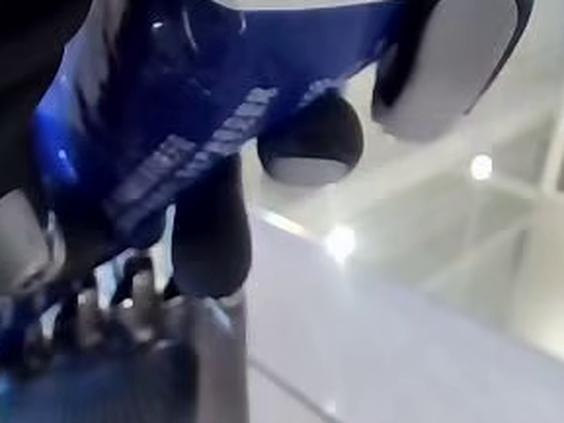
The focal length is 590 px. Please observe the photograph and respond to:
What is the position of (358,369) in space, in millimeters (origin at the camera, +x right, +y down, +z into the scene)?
(74, 157, 613)

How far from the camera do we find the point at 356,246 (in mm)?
553

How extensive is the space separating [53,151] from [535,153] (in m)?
0.34

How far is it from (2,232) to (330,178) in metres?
0.08

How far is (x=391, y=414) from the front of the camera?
59.7 centimetres

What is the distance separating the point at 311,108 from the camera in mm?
128

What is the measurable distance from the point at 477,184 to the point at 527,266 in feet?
0.21

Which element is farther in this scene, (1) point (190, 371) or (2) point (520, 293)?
(2) point (520, 293)

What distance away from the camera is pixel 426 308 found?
51.1 cm

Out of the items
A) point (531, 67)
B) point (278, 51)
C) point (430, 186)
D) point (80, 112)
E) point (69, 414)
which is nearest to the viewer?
point (278, 51)

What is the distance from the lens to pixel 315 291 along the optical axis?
24.58 inches

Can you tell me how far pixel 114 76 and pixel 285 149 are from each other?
0.04 metres

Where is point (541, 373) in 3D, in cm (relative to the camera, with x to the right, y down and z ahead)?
(18.3, 11.4, 44.3)

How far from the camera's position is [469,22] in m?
0.10

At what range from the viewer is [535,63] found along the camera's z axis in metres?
0.36

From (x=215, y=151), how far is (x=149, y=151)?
16 millimetres

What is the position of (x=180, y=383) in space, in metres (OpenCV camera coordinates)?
(-0.034, 0.056, 0.201)

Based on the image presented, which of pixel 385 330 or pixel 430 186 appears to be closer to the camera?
pixel 430 186

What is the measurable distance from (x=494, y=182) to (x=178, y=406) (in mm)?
293

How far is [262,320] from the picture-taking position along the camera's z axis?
0.73m

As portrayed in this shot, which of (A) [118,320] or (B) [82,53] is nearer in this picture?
(B) [82,53]

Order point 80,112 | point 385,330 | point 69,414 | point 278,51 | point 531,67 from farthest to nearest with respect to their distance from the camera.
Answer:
1. point 385,330
2. point 531,67
3. point 69,414
4. point 80,112
5. point 278,51

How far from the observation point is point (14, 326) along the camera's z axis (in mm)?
185
